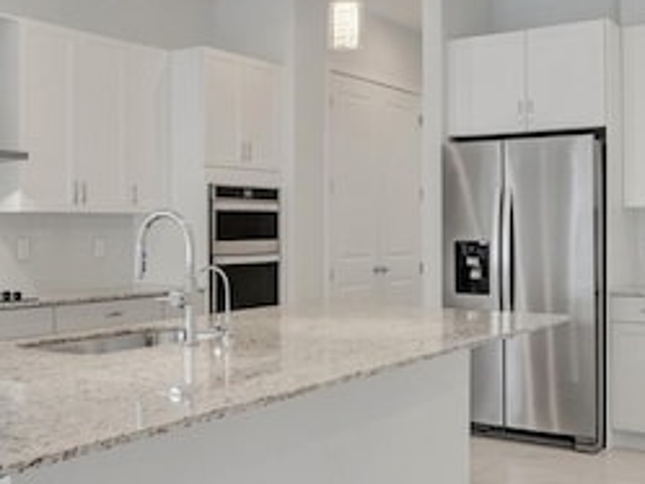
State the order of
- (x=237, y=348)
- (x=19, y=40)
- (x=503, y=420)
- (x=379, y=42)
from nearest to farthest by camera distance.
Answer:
1. (x=237, y=348)
2. (x=19, y=40)
3. (x=503, y=420)
4. (x=379, y=42)

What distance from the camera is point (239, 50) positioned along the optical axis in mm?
6314

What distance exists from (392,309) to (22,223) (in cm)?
231

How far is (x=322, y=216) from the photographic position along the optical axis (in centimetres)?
642

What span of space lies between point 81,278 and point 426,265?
2.03m

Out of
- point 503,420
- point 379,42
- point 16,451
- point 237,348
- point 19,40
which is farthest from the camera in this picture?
point 379,42

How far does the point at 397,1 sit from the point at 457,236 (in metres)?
2.02

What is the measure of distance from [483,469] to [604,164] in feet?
5.88

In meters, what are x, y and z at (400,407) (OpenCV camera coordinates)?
(0.25, 0.55, 3.18)

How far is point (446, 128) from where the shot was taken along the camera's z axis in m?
5.61

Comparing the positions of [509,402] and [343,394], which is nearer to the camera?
[343,394]

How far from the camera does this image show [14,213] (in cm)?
480

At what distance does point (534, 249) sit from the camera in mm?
5312

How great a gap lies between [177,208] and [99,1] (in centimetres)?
133

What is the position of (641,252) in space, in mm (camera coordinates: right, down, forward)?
(1829, 57, 5595)

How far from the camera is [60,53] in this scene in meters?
4.84

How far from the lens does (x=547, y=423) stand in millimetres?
5297

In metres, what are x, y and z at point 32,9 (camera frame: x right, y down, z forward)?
(-1.63, -1.30, 5.10)

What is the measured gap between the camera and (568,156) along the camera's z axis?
522 centimetres

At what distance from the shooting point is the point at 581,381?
17.1 ft

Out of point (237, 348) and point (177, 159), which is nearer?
point (237, 348)

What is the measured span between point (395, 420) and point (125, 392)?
1.34 m

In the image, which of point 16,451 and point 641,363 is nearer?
point 16,451
